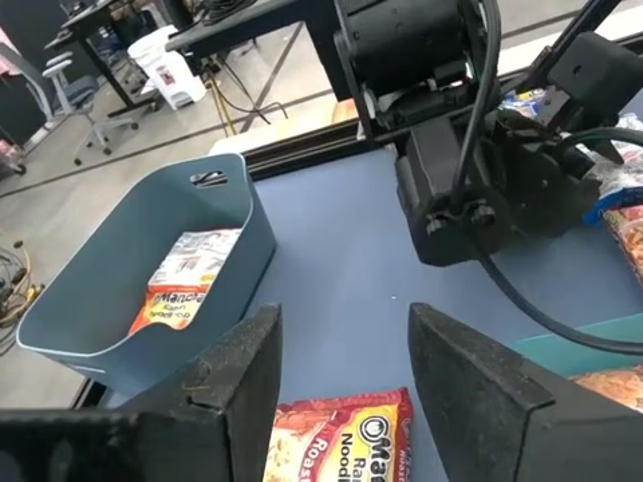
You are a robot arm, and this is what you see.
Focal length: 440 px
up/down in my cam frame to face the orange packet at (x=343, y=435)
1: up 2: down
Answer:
2
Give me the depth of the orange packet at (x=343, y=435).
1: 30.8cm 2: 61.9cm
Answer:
1
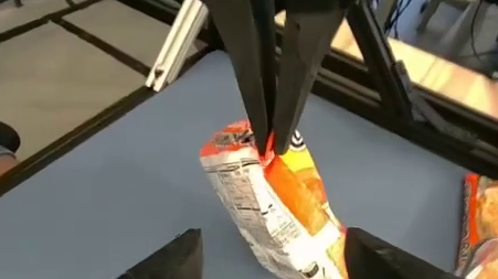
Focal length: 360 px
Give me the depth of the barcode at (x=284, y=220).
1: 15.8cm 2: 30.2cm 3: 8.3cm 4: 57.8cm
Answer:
1
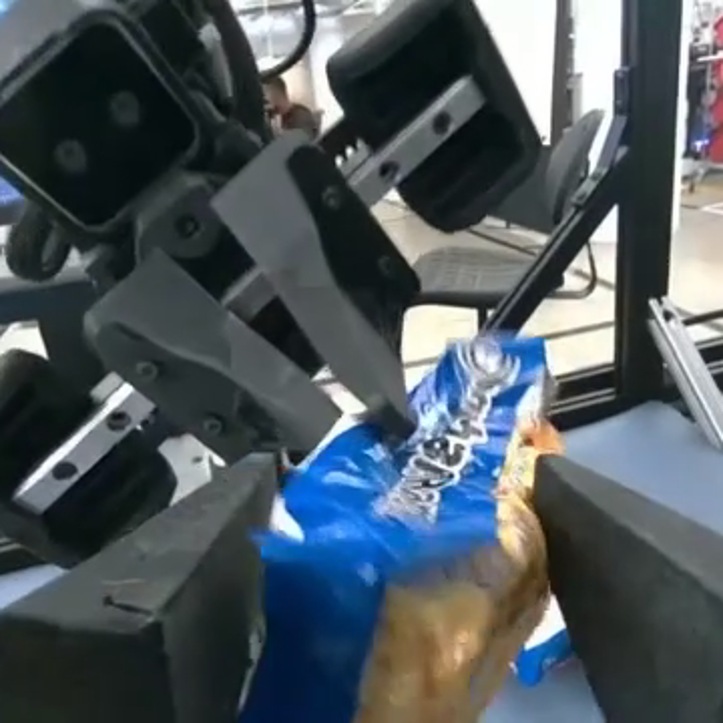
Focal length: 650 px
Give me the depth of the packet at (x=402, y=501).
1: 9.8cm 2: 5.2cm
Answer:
1
